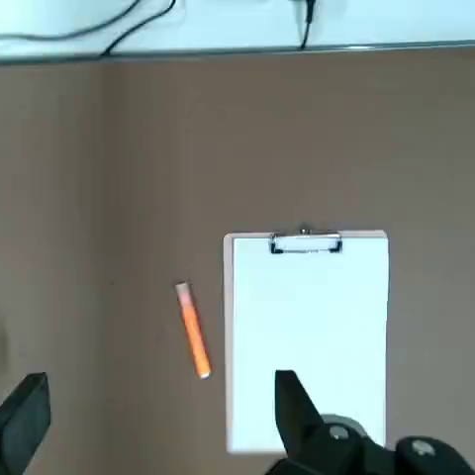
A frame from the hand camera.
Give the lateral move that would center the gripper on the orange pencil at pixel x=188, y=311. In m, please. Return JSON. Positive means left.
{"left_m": -0.010}

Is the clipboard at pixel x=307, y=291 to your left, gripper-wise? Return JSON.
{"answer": false}

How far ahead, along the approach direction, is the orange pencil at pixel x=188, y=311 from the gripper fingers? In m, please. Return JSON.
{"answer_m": 0.361}

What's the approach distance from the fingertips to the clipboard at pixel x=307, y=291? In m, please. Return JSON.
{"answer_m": 0.364}

